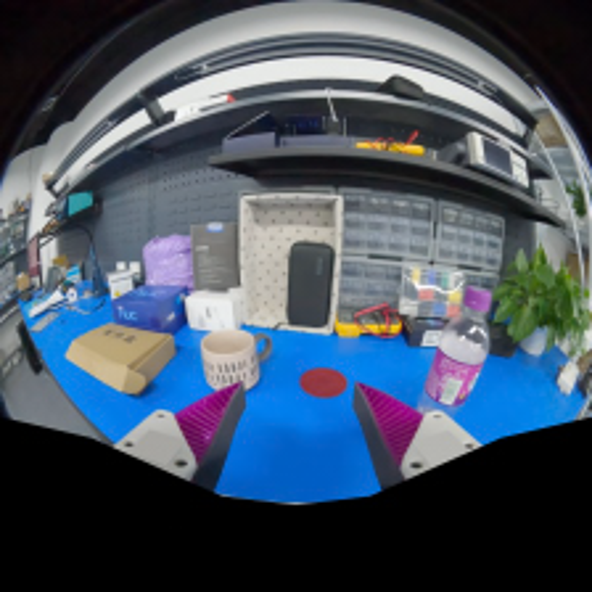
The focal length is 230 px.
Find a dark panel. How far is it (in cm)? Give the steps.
Position in the image: (292, 265)
Edges: (311, 244), (311, 326)
Size in the image = 326 - 244 = 82 px
Actual size ≈ 20.8 cm
Distance from the camera = focal length * actual size / size in the image = 230 * 20.8 / 82 = 58.3 cm
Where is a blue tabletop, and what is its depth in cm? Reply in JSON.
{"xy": [292, 450], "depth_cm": 26.0}
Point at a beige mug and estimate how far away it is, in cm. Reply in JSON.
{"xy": [233, 358], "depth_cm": 33.9}
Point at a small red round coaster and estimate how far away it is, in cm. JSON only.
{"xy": [323, 381], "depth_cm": 40.7}
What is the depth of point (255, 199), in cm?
53.2
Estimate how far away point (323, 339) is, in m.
0.567
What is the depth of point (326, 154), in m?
0.428
